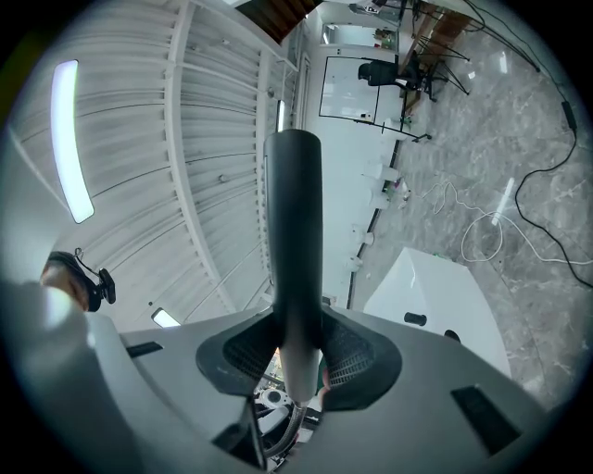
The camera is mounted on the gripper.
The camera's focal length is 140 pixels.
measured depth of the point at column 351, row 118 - 1.71 metres.
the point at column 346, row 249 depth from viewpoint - 4.52 metres.
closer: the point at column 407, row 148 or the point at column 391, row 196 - The point at column 407, row 148.
